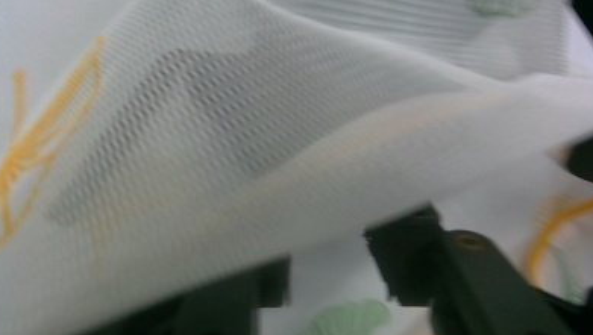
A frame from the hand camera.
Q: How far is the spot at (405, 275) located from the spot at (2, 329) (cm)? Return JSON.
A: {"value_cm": 9.1}
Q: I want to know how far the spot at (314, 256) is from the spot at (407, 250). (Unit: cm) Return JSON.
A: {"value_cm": 6.0}
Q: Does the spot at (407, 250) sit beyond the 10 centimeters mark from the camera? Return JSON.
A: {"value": false}
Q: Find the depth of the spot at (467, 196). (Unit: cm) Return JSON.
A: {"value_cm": 16.8}
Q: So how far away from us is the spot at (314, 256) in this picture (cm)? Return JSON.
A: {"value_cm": 12.6}
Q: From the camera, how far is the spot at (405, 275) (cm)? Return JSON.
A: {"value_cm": 7.1}
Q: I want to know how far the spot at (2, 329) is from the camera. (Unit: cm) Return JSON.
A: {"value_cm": 7.3}
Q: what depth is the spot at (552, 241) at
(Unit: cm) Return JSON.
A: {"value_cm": 18.3}
